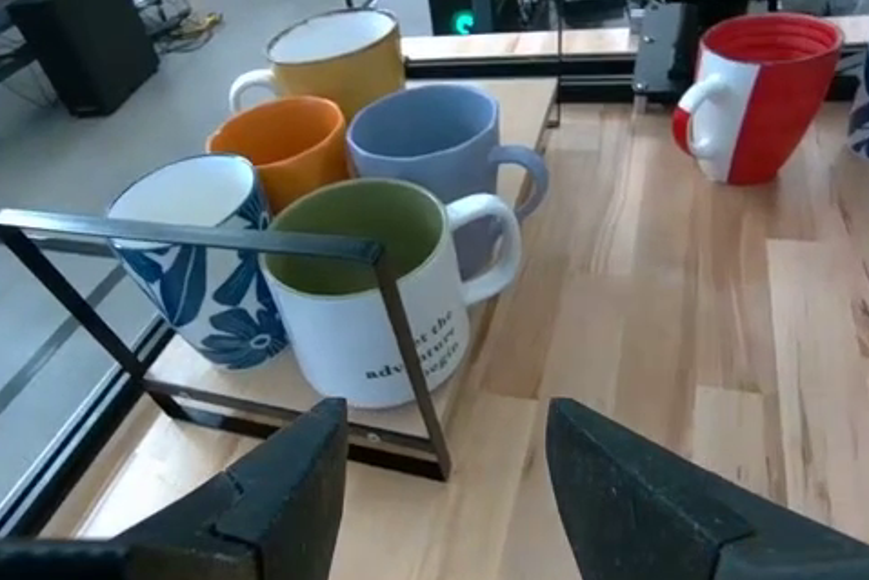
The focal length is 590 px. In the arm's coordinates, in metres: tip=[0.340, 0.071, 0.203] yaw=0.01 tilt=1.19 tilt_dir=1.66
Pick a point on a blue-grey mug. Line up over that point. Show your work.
Blue-grey mug: at (424, 135)
Where the gripper would land: below the image
Gap right in the image: about -0.012 m
Gap up in the image: about 0.288 m
Image right, in the arm's axes = (cos(yaw), sin(yaw)) = (cos(0.01), sin(0.01)) = (1.000, 0.010)
Image up, in the arm's axes = (-sin(yaw), cos(yaw)) = (-0.010, 1.000)
Move = gap right * image right + gap up * image up = -0.012 * (1.000, 0.010) + 0.288 * (-0.010, 1.000) = (-0.015, 0.288) m
Goal = tip + move = (0.340, 0.071) + (-0.015, 0.288) = (0.325, 0.359) m
Distance to move = sqrt((-0.015)^2 + 0.288^2) = 0.288 m
Already lined up (within 0.02 m)? 0.288 >= 0.02, so no
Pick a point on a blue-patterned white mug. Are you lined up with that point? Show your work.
Blue-patterned white mug: at (202, 282)
Where the gripper would land: below the image
Gap right in the image: about -0.125 m
Gap up in the image: about 0.159 m
Image right, in the arm's axes = (cos(yaw), sin(yaw)) = (cos(0.01), sin(0.01)) = (1.000, 0.010)
Image up, in the arm's axes = (-sin(yaw), cos(yaw)) = (-0.010, 1.000)
Move = gap right * image right + gap up * image up = -0.125 * (1.000, 0.010) + 0.159 * (-0.010, 1.000) = (-0.127, 0.158) m
Goal = tip + move = (0.340, 0.071) + (-0.127, 0.158) = (0.213, 0.229) m
Distance to move = sqrt((-0.127)^2 + 0.158^2) = 0.203 m
Lined up (within 0.02 m)? 0.203 >= 0.02, so no
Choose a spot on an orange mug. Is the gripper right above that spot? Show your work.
Orange mug: at (286, 135)
Where the gripper would land: below the image
Gap right in the image: about -0.101 m
Gap up in the image: about 0.299 m
Image right, in the arm's axes = (cos(yaw), sin(yaw)) = (cos(0.01), sin(0.01)) = (1.000, 0.010)
Image up, in the arm's axes = (-sin(yaw), cos(yaw)) = (-0.010, 1.000)
Move = gap right * image right + gap up * image up = -0.101 * (1.000, 0.010) + 0.299 * (-0.010, 1.000) = (-0.104, 0.298) m
Goal = tip + move = (0.340, 0.071) + (-0.104, 0.298) = (0.236, 0.369) m
Distance to move = sqrt((-0.104)^2 + 0.298^2) = 0.316 m
Lined up (within 0.02 m)? 0.316 >= 0.02, so no
